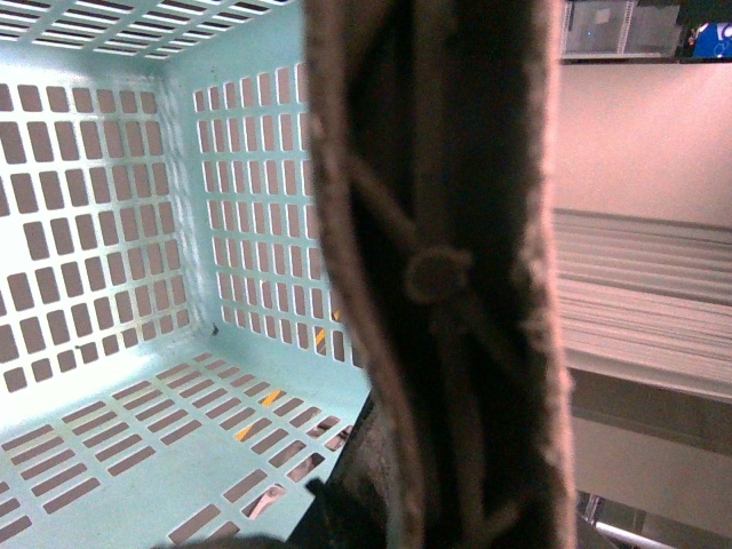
Depth of the surface at (237, 156) from the viewer? No need to be exact. Spell it out.

thirty centimetres

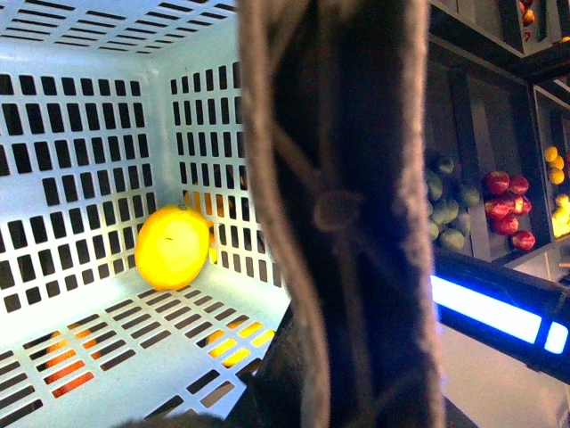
Depth of the surface at (54, 348) from the viewer? No need to be exact. Spell it out.

twenty-seven centimetres

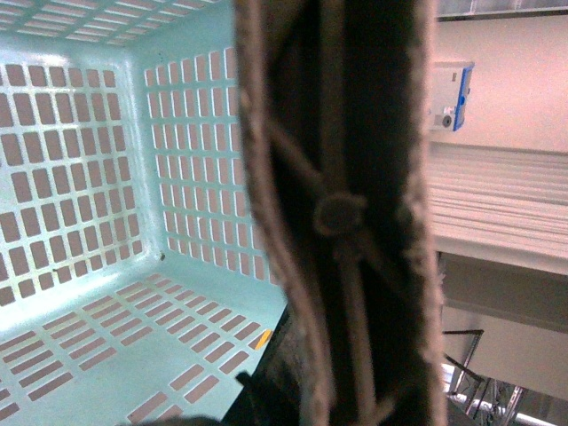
Depth of the surface at (214, 60) from the viewer? No need to be exact. Spell it out.

twenty-five centimetres

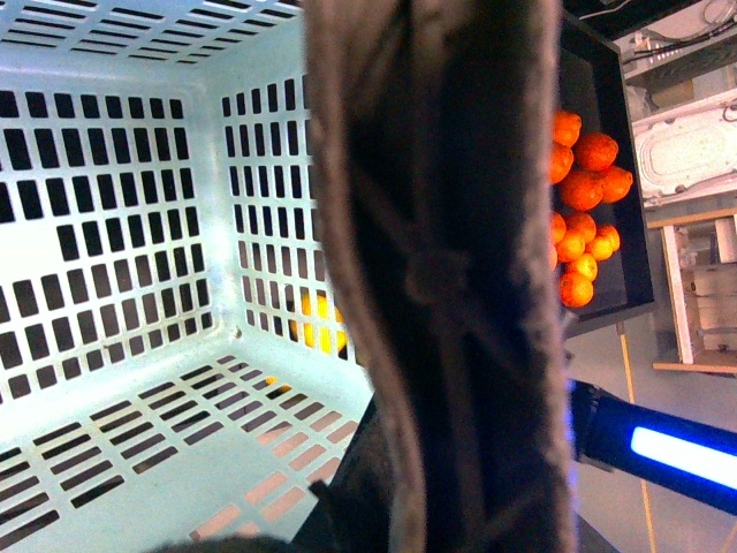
Depth of the surface at (17, 179) from the viewer? No need to be exact. Spell it out.

twenty-five centimetres

